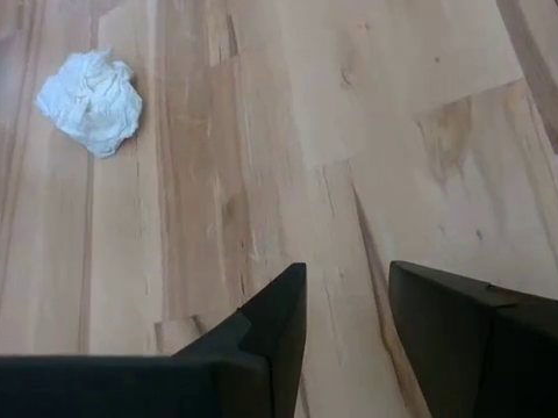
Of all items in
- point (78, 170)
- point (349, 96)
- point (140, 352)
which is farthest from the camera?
point (78, 170)

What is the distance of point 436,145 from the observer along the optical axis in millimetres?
138

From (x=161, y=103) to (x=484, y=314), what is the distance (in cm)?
20.1

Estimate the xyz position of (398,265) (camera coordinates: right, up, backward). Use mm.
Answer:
(32, -15, -99)

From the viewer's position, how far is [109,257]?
20.8 cm

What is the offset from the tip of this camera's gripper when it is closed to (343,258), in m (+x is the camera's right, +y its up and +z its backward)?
(0.005, 0.000, -0.038)

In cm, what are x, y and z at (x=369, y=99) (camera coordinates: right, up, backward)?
(3.8, 4.6, -15.6)

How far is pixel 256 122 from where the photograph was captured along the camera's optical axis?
182 mm

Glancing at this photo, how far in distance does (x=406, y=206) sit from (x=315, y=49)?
0.289 feet

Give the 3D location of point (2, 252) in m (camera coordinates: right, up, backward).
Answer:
(-0.176, -0.028, -0.255)

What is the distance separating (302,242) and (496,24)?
4.48 inches

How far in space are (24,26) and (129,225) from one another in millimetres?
224

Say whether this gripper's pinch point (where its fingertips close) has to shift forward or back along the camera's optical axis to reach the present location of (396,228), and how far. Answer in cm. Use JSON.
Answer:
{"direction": "forward", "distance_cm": 3.1}

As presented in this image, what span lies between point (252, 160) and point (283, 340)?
0.115 meters

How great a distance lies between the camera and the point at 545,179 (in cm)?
11.8

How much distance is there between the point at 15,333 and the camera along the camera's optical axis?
230mm

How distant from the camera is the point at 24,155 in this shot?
27.0 centimetres

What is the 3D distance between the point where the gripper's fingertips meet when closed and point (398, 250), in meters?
0.037

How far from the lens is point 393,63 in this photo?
15.4 centimetres

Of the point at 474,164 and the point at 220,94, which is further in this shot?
the point at 220,94

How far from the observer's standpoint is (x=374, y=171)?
14.8cm

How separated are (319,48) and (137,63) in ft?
0.398

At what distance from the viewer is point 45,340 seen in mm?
216

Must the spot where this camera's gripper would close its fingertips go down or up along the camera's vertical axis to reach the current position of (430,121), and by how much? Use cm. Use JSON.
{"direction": "up", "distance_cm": 5.3}

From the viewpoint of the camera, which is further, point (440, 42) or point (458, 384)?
point (440, 42)

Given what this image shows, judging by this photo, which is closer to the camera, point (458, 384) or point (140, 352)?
point (458, 384)

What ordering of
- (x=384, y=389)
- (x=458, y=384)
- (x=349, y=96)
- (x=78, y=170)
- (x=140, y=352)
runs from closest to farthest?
(x=458, y=384)
(x=384, y=389)
(x=349, y=96)
(x=140, y=352)
(x=78, y=170)
